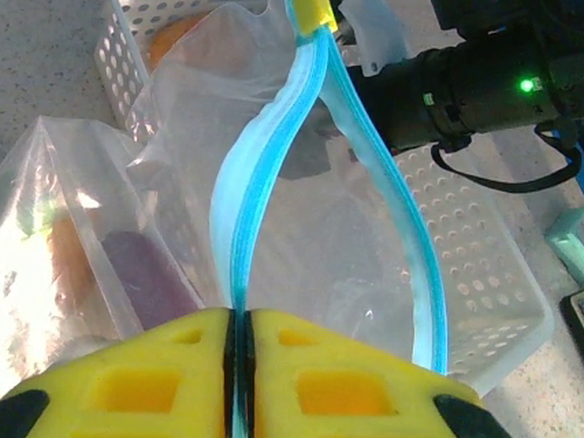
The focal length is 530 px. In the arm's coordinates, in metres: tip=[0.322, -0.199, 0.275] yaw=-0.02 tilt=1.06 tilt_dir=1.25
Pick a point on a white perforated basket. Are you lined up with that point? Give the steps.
White perforated basket: at (480, 264)
Going straight down, the gripper lands at: (25, 404)
Gap right in the image ≈ 0.329 m
Gap up in the image ≈ 0.114 m
Image right, in the arm's axes = (cos(yaw), sin(yaw)) = (cos(-0.02), sin(-0.02)) = (1.000, -0.020)
Image up, in the arm's axes = (-sin(yaw), cos(yaw)) = (0.020, 1.000)
Move = gap right × image right + gap up × image up = 0.329 × (1.000, -0.020) + 0.114 × (0.020, 1.000) = (0.331, 0.107) m
Target = tip + move = (0.322, -0.199) + (0.331, 0.107) = (0.653, -0.092) m
Length of the move = √(0.331² + 0.107²) = 0.348 m
Lined up (within 0.02 m)? 0.348 ≥ 0.02, so no
